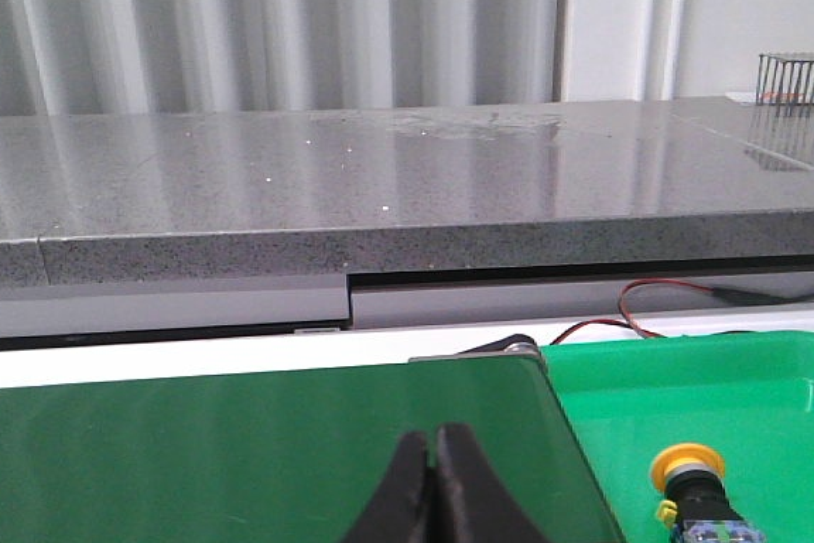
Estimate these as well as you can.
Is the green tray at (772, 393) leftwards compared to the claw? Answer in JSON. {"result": false}
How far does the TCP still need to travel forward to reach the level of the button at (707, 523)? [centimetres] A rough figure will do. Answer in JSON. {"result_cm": 18}
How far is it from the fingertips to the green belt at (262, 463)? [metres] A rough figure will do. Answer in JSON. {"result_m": 0.23}
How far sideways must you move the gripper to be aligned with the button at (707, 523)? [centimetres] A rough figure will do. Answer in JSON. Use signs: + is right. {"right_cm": 13}
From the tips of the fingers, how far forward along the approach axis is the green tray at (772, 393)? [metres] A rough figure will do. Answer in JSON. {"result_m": 0.34}
